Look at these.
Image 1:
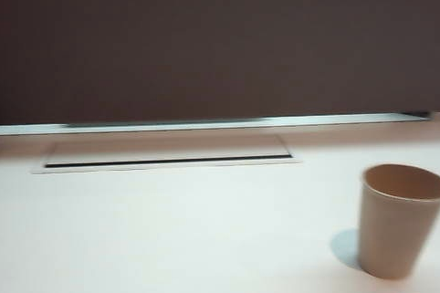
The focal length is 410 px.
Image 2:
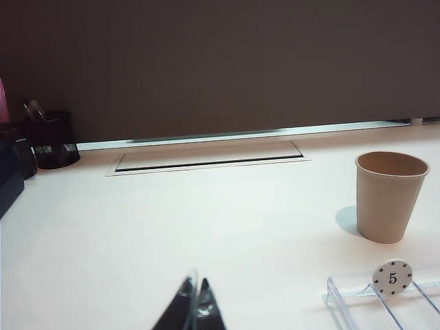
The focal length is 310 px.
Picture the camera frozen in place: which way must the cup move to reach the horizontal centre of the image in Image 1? left
